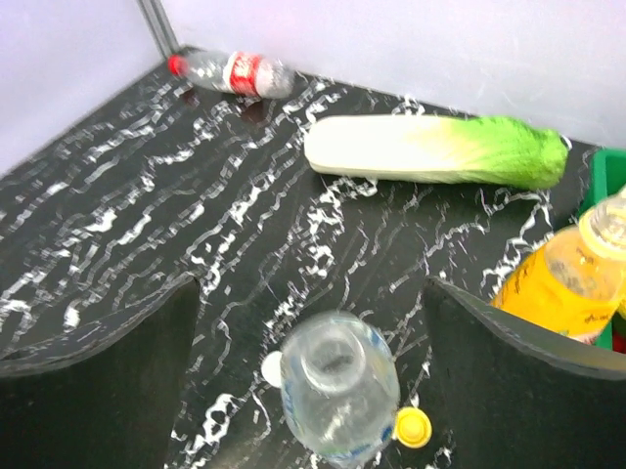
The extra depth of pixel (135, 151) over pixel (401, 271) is 7 inches.
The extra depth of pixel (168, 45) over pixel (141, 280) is 13 inches.
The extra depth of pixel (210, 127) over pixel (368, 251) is 7 inches.
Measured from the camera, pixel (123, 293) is 17 inches away.
